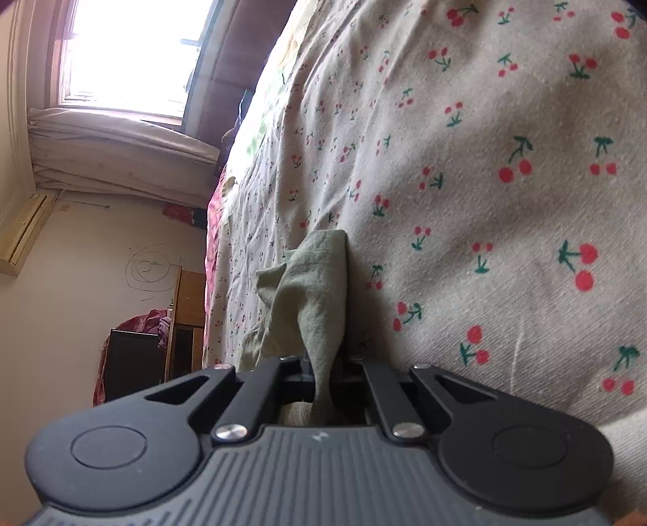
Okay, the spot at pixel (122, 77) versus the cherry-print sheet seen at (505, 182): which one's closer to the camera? the cherry-print sheet seen at (505, 182)
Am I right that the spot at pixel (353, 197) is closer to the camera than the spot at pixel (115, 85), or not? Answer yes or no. yes
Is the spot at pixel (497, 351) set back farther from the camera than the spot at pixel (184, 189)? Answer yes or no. no
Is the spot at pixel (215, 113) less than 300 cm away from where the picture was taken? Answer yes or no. yes
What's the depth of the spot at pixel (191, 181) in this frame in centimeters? approximately 216 cm
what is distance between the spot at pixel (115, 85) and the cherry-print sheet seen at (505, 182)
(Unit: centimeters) approximately 279 cm
